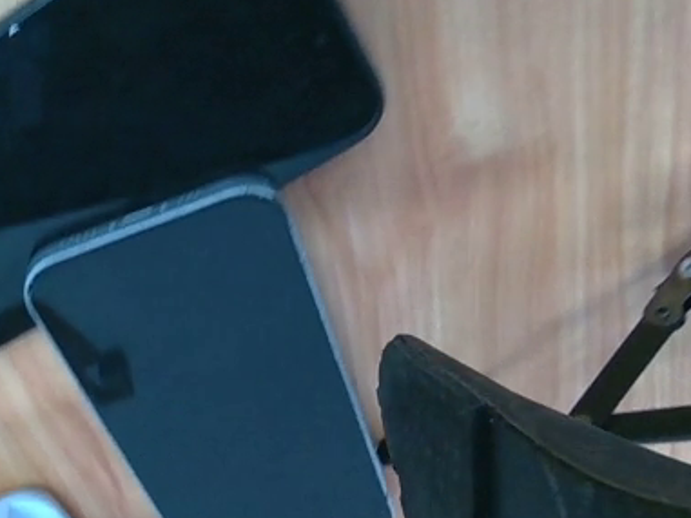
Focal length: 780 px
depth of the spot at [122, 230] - 7.4 inches
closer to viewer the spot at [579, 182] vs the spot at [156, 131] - the spot at [156, 131]
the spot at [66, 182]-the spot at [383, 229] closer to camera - the spot at [66, 182]
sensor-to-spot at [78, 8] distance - 6.5 inches
